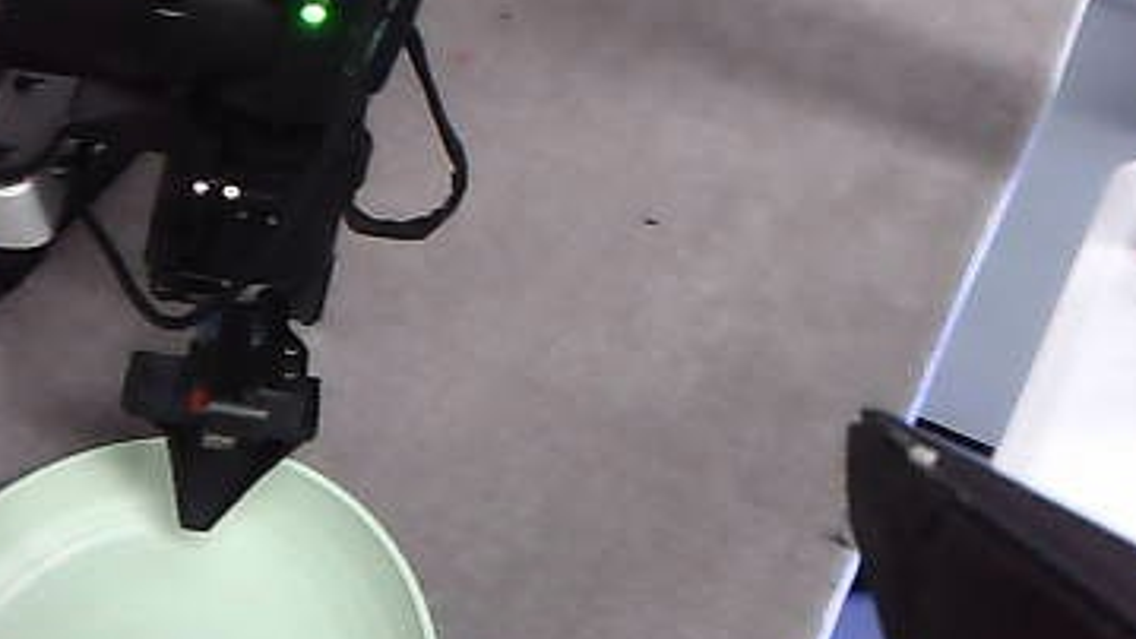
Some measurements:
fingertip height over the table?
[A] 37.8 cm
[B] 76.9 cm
A
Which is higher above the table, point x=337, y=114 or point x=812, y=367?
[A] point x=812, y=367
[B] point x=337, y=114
B
